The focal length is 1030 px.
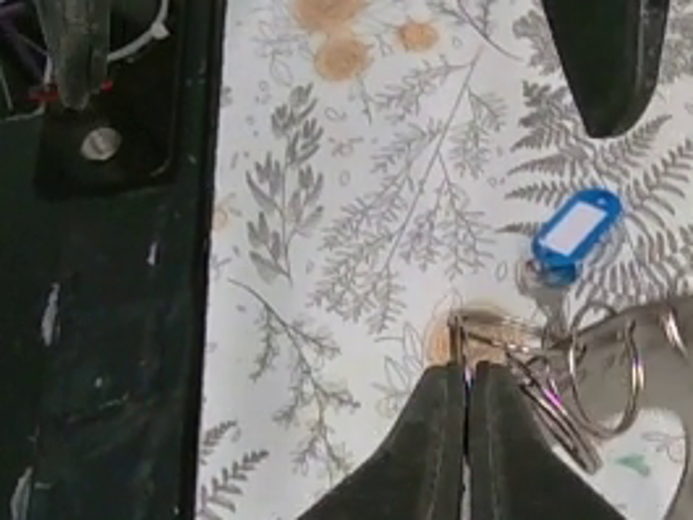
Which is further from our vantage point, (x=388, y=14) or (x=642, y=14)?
(x=388, y=14)

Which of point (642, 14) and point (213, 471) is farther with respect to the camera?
point (213, 471)

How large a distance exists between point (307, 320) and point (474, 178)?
0.317 ft

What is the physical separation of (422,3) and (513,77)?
2.77 inches

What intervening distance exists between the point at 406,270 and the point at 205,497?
12.3 centimetres

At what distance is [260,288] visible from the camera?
17.83 inches

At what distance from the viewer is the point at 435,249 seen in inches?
17.36

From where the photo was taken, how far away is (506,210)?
44.2 centimetres

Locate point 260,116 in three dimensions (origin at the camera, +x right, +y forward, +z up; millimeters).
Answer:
(-40, 505, 69)

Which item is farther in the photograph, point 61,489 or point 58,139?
point 58,139

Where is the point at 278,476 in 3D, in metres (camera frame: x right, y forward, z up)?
(-0.025, 0.405, -0.084)

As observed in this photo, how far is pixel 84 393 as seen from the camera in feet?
1.472

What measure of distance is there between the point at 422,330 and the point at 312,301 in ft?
0.167

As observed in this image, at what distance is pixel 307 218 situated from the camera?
1.532ft

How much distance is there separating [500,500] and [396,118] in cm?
40.2

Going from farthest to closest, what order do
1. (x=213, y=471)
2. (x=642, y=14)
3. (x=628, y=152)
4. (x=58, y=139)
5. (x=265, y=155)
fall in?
(x=58, y=139) > (x=265, y=155) > (x=628, y=152) > (x=213, y=471) > (x=642, y=14)

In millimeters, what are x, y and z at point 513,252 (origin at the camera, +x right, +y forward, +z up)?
(71, 430, 3)

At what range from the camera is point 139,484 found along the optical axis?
1.380 feet

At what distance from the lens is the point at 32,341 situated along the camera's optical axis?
470 millimetres

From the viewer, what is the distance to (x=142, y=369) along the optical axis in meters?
0.449

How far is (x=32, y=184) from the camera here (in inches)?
20.43

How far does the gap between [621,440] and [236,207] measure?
0.205 meters

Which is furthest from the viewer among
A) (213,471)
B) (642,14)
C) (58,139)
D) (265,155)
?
(58,139)
